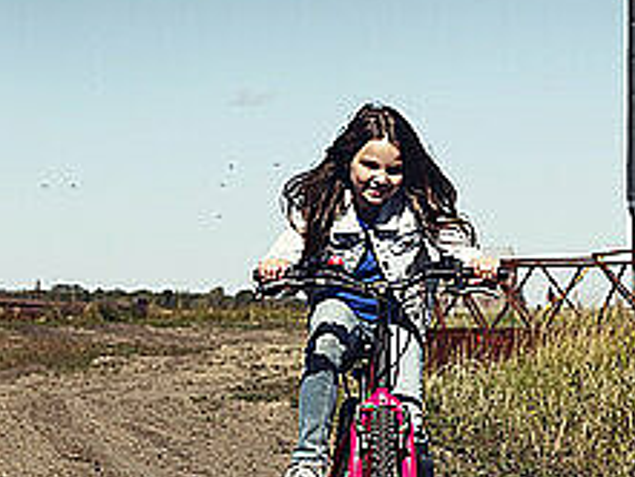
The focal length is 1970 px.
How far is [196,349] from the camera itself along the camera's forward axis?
31.3 m

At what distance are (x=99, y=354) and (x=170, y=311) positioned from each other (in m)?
22.5

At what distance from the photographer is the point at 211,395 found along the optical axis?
21040 millimetres

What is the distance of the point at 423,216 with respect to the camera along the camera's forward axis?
7.56 meters

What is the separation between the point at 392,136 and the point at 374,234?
0.38 meters

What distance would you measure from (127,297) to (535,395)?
4392 centimetres

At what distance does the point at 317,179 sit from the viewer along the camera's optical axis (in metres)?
7.55

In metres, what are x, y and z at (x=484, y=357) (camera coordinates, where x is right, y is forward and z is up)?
(1.74, 20.49, -1.24)

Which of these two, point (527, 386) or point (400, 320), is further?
point (527, 386)

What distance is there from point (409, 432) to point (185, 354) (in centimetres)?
2246

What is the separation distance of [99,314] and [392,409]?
136 feet

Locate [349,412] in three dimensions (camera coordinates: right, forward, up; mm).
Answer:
(116, 7189, -637)

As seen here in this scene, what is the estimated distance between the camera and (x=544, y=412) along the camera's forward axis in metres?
15.2

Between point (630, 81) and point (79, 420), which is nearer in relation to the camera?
point (79, 420)

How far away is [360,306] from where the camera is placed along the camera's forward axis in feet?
23.9

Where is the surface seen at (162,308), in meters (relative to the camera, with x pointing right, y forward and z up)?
(-4.22, 53.38, -1.91)

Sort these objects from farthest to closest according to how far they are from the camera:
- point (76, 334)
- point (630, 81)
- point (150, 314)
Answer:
1. point (150, 314)
2. point (76, 334)
3. point (630, 81)

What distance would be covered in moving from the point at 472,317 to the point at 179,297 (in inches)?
1474

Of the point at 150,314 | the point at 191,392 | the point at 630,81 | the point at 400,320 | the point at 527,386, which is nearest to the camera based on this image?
the point at 400,320

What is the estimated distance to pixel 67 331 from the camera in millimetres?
39306

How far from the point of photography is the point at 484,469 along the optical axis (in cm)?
1367

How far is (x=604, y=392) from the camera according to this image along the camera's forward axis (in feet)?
49.2

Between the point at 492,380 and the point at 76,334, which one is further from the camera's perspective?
the point at 76,334
